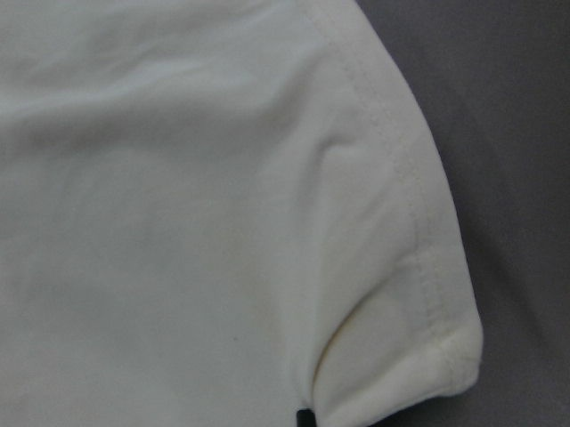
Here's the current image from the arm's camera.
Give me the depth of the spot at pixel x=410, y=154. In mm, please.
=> approx. 154 mm
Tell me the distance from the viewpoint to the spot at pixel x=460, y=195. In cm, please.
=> approx. 16.3 cm
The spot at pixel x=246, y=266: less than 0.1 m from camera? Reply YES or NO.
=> NO
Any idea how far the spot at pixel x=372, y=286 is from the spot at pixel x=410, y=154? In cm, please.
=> approx. 5.1 cm
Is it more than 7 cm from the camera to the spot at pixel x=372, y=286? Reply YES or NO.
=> YES
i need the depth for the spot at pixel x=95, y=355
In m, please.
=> approx. 0.170 m
